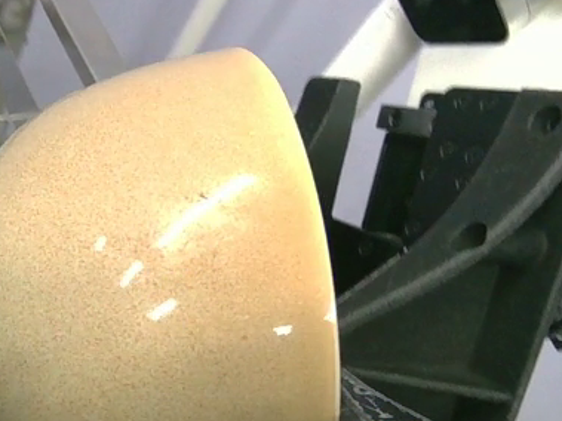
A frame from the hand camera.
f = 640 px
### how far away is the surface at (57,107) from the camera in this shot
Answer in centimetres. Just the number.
11.7

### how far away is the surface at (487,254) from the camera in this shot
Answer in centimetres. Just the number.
16.2

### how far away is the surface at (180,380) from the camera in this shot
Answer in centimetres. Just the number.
9.2

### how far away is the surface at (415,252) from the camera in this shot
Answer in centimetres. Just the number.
16.6

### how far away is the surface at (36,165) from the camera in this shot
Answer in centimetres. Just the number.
10.4

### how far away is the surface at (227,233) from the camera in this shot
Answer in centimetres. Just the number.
9.6

